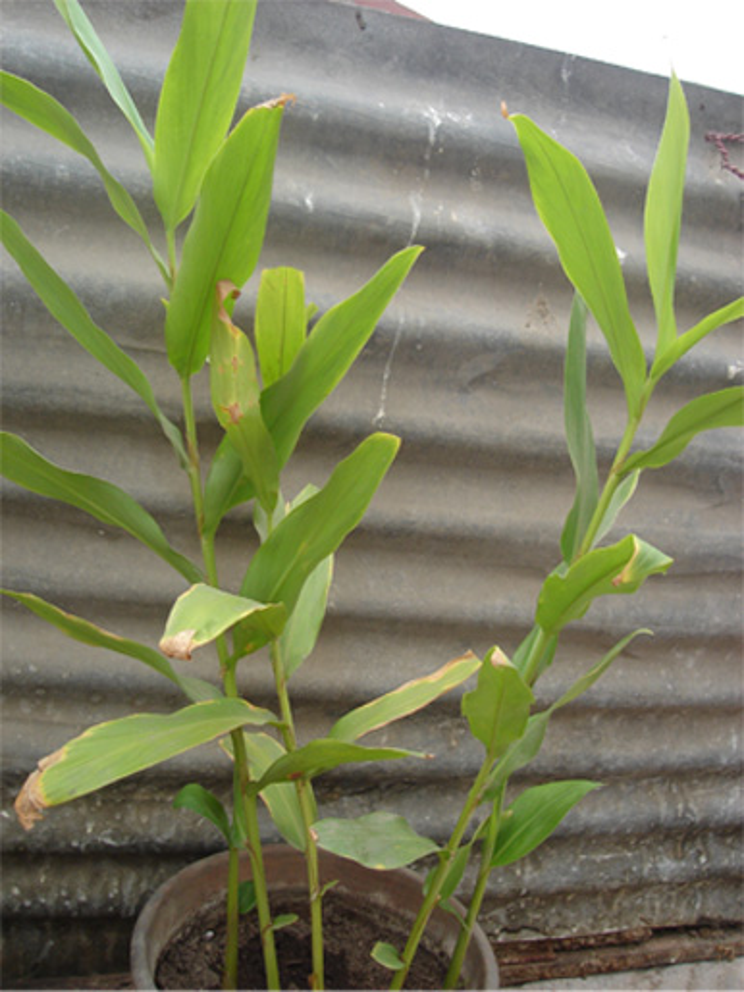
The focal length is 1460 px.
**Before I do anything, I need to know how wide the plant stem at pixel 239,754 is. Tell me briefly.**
The plant stem at pixel 239,754 is approximately 0.9 centimeters in width.

